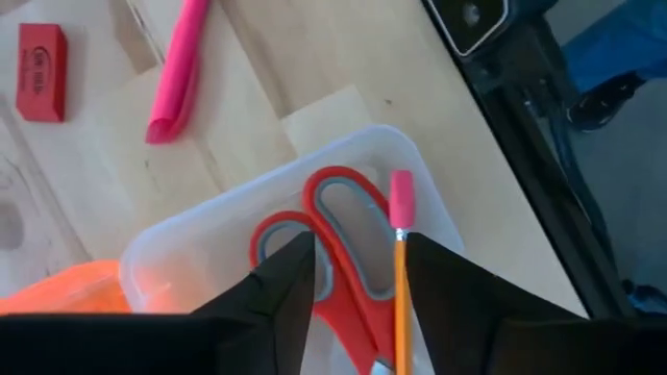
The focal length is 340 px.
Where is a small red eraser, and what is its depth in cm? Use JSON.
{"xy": [42, 70], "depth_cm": 16.9}
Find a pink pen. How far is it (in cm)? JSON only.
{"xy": [179, 67], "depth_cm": 16.2}
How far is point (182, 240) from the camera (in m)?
0.163
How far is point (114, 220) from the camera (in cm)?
16.9
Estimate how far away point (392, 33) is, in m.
0.167
